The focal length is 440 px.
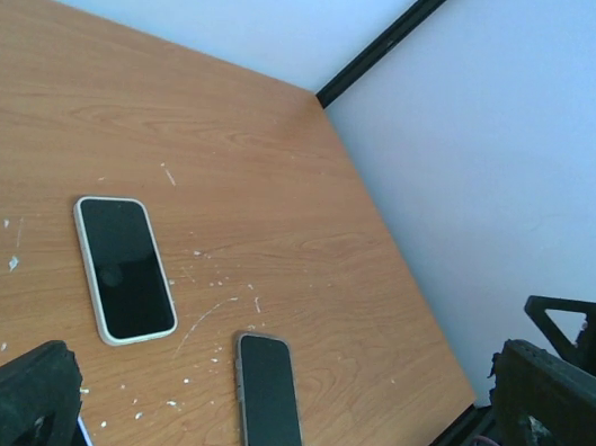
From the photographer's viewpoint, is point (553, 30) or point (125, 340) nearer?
point (125, 340)

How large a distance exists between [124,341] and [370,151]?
71.4 centimetres

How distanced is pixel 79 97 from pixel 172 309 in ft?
0.911

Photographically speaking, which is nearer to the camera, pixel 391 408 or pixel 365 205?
pixel 391 408

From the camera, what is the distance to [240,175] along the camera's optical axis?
2.113 feet

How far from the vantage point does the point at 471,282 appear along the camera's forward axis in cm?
83.2

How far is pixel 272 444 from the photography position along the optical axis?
43.8cm

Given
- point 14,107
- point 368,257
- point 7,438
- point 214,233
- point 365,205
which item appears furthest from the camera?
point 365,205

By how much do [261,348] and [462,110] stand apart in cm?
61.5

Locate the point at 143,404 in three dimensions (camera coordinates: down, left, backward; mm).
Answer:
(157, 133, -378)

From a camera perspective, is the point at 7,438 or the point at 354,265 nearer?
the point at 7,438

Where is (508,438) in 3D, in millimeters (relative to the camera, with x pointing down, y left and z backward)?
(43, -42, -91)

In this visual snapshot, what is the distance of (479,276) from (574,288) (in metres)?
0.147

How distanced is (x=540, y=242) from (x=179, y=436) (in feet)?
2.153

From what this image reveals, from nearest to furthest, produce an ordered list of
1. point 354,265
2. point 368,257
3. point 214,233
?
point 214,233
point 354,265
point 368,257

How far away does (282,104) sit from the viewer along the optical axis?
0.860m

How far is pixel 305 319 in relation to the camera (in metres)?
0.584

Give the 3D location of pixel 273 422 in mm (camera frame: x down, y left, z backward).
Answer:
(202, 25, -452)

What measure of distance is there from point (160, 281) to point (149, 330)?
0.179 feet

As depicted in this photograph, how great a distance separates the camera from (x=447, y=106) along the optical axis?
2.841ft

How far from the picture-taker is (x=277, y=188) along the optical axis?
2.277ft

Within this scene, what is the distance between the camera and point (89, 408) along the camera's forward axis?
1.136 feet

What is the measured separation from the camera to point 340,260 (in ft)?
2.341
